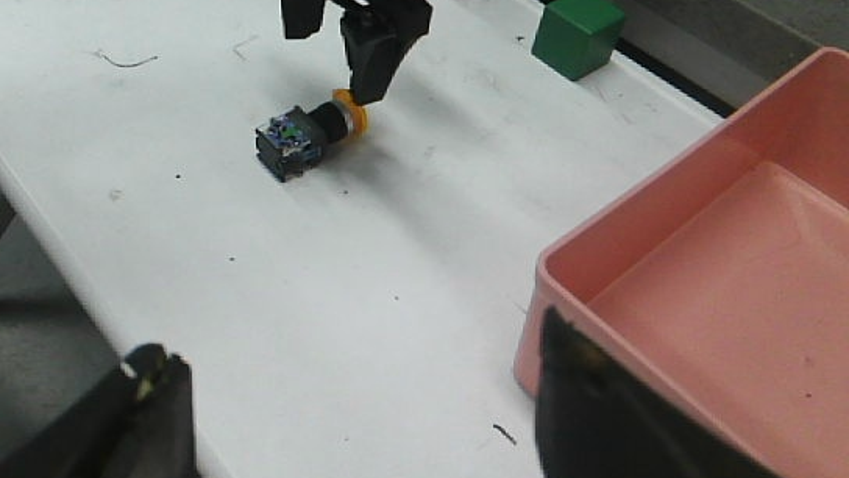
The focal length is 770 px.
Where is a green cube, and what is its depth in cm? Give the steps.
Position in the image: (579, 28)
Edges: (542, 18), (612, 49)
Size in pixels = √((612 − 542)² + (49 − 18)²) = 77 px
Physical size ≈ 6.3 cm
Depth = focal length × physical size ÷ size in pixels = 770 × 6.3 ÷ 77 = 63.0 cm
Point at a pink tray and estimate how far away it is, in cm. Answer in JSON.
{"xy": [709, 278], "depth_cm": 50.1}
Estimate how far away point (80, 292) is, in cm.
46.7
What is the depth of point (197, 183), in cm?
52.7
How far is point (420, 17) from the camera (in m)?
0.44
